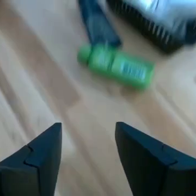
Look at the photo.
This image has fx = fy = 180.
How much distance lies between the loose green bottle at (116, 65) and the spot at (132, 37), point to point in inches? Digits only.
2.8
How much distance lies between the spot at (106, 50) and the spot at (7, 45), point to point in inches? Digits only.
5.9
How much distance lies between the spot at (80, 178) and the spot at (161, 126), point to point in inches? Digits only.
4.6
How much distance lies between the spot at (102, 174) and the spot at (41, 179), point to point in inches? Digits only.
6.3
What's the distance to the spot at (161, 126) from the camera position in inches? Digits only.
9.0
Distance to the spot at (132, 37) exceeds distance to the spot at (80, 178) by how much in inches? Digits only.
2.5
